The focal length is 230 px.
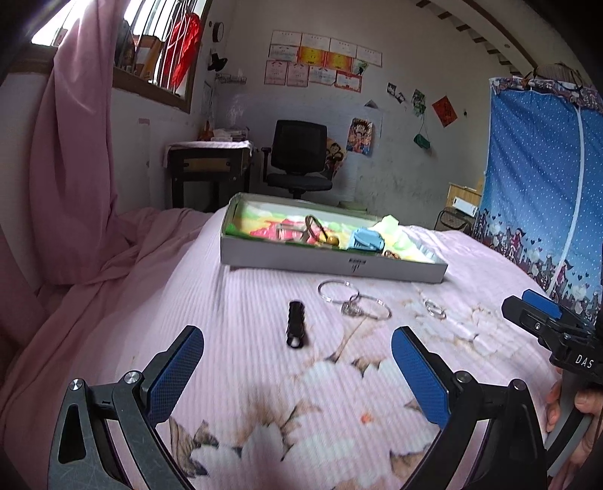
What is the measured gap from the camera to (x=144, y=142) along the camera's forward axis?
68.8 cm

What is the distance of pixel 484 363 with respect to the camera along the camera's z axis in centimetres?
15.6

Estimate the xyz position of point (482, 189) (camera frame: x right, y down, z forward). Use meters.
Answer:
(1.317, -0.520, 1.202)

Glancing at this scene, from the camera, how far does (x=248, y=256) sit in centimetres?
26.0

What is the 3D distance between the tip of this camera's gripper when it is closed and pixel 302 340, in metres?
0.05

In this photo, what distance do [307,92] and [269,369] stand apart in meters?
2.37

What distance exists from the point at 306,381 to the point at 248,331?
6.6 centimetres

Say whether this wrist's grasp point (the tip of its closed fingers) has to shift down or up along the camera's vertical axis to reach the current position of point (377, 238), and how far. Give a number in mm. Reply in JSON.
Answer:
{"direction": "up", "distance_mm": 72}

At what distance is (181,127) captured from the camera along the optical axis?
40.84 inches

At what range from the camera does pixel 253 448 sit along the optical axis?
98mm

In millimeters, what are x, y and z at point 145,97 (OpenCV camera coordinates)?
(-592, -642, 581)

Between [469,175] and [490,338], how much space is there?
3.27m

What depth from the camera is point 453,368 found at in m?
0.15

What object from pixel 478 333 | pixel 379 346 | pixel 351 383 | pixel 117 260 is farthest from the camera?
pixel 117 260

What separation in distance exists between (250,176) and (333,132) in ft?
3.05

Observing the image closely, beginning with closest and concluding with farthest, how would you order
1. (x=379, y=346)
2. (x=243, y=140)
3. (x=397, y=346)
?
1. (x=397, y=346)
2. (x=379, y=346)
3. (x=243, y=140)

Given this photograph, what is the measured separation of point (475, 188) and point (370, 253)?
134.41 inches

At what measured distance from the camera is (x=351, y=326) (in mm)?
194

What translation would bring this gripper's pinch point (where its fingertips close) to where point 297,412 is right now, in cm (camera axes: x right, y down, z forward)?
(0.0, 5.5, -1.1)

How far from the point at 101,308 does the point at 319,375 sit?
0.45 m

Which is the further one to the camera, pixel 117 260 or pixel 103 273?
pixel 117 260

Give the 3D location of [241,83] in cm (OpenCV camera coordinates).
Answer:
(-52.2, -168.1, 164.7)

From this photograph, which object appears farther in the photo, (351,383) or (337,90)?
(337,90)

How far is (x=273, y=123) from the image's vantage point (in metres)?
1.89

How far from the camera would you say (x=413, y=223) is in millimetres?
2593

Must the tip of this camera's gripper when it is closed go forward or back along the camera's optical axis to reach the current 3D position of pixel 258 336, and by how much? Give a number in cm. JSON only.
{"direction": "forward", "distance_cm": 4.5}

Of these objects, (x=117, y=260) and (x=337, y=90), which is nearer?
(x=117, y=260)
